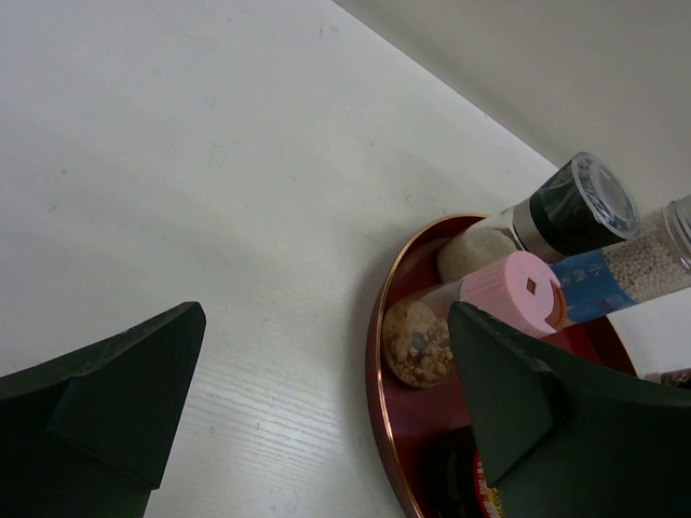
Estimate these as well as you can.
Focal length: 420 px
pixel <500, 50> to pixel <64, 24> depth separation: 21.5 centimeters
pixel <64, 24> / pixel <39, 213> distance: 14.4 centimeters
pixel <623, 489> camera distance: 6.1 centimeters
